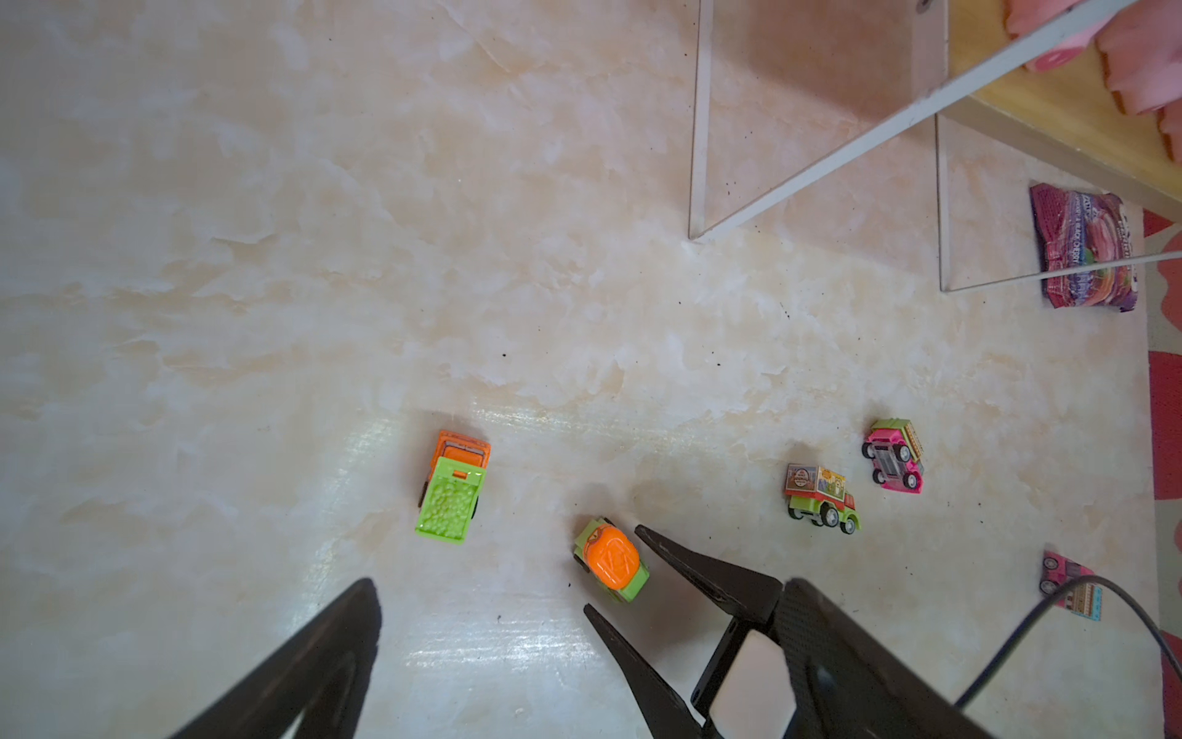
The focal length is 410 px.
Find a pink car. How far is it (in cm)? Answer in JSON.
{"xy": [892, 448], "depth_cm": 32.8}
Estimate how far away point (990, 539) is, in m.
0.395
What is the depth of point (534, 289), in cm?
26.3
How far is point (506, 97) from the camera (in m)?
0.267
